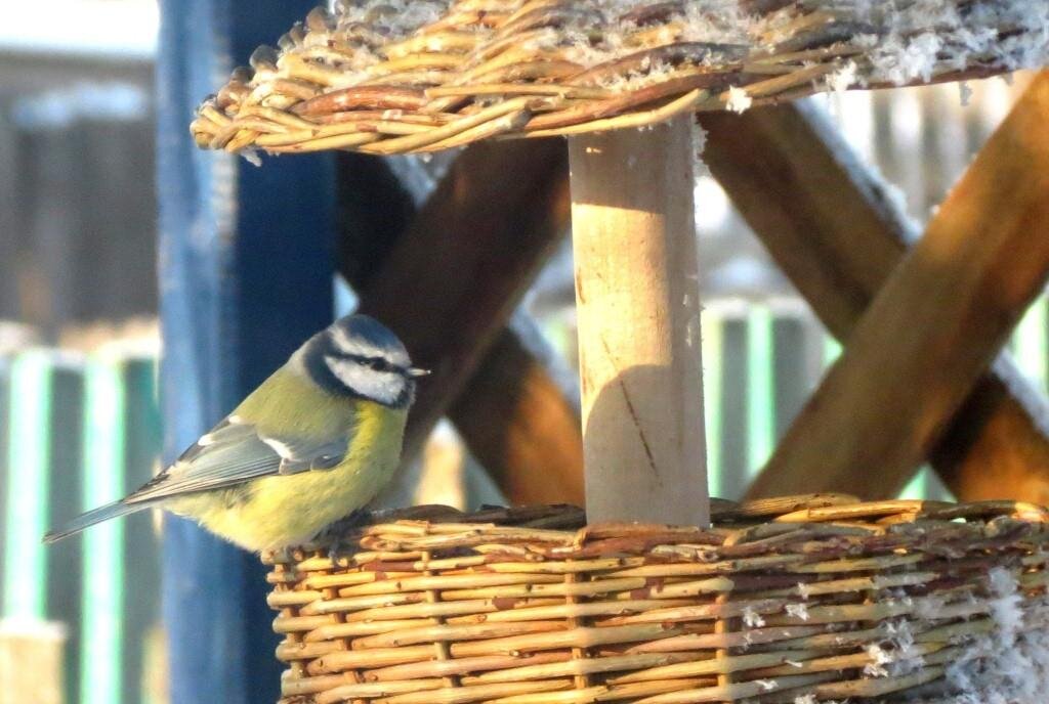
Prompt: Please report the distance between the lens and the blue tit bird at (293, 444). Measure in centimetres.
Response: 62 centimetres

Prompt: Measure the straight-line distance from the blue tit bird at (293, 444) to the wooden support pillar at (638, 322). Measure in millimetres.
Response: 136 millimetres

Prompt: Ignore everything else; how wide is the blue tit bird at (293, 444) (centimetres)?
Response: 4 centimetres

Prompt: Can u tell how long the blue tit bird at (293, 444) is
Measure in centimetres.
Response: 12 centimetres

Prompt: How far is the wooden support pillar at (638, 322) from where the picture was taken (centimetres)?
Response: 53 centimetres

